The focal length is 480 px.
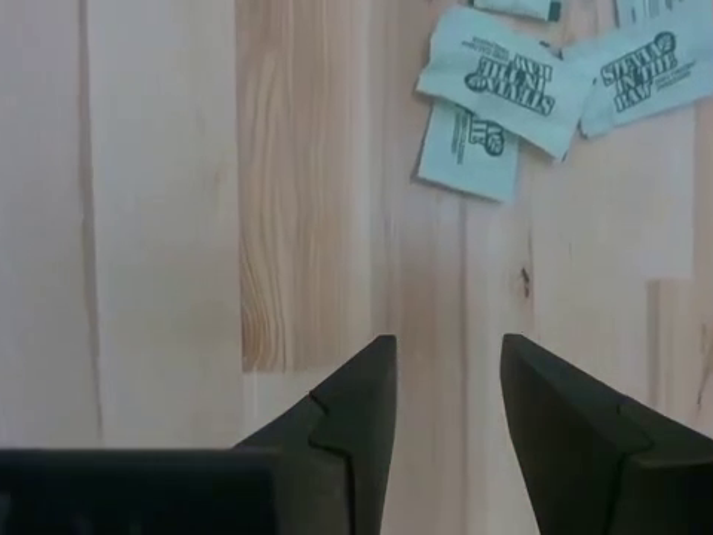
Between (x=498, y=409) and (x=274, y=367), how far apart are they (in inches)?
3.31

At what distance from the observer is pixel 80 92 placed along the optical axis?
6.29 inches

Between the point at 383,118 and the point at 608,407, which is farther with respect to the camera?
the point at 383,118

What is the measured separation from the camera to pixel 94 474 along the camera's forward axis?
0.038 metres

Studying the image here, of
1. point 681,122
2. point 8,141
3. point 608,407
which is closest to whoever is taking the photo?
point 608,407

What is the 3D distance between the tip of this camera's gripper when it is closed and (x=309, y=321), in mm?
73

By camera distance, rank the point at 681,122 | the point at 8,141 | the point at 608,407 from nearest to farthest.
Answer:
the point at 608,407
the point at 8,141
the point at 681,122

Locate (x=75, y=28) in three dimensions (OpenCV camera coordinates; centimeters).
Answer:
(-8.7, -7.4, 15.9)

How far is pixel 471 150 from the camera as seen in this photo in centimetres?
17.0

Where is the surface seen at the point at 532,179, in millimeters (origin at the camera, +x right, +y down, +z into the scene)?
(67, -33, 177)

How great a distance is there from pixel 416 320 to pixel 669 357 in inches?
4.25

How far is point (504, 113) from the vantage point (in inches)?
6.65

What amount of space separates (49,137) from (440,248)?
130 mm

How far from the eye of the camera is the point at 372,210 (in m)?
0.171

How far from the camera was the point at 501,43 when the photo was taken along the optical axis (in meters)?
0.169

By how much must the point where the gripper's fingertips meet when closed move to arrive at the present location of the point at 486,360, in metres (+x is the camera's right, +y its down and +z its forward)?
(0.027, 0.016, 0.069)

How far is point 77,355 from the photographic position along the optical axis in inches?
6.38

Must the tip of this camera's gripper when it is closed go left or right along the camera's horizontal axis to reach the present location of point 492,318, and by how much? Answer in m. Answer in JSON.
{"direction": "right", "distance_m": 0.029}

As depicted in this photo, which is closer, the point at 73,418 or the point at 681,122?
the point at 73,418

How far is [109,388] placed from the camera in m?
0.163

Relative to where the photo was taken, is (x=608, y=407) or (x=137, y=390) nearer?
(x=608, y=407)

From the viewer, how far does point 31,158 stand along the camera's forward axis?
159 millimetres

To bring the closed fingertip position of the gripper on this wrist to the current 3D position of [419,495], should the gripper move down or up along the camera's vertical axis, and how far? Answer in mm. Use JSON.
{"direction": "down", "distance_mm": 65}

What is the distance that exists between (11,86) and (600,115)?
199 mm

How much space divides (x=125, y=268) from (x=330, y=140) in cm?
7.9

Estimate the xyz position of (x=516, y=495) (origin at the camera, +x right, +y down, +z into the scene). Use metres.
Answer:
(0.061, 0.088, 0.179)
